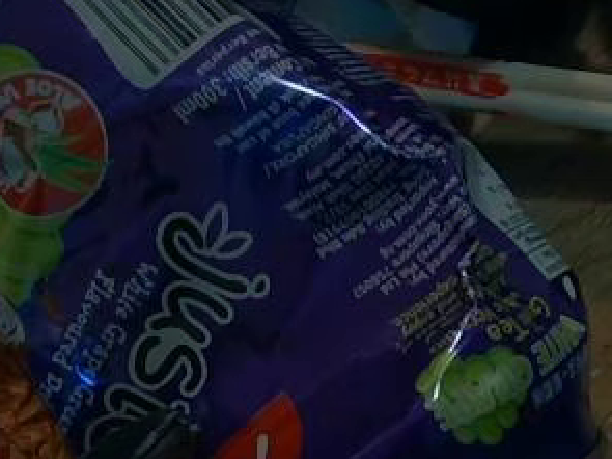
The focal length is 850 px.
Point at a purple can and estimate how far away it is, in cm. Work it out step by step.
Position in the image: (235, 277)
Edges: (58, 418), (426, 105)
Size in pixels = sqrt((426 - 58)^2 + (418 - 105)^2) = 483 px
Actual size ≈ 6.6 cm
Depth = focal length * actual size / size in pixels = 850 * 6.6 / 483 = 11.6 cm
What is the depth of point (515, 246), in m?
0.107
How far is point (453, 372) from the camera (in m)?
0.100
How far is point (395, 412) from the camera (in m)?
0.100
